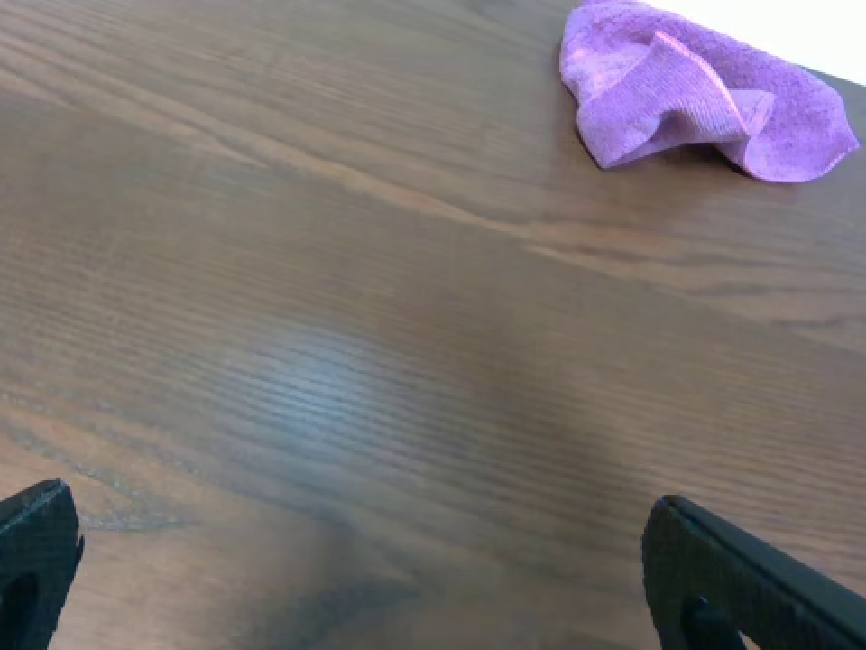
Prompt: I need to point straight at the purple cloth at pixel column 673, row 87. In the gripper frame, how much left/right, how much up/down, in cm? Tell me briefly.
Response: Shift 17.3 centimetres right and 5.6 centimetres up.

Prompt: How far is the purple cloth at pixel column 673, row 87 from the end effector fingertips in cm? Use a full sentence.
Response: The straight-line distance between the gripper tips and the purple cloth is 33.0 centimetres.

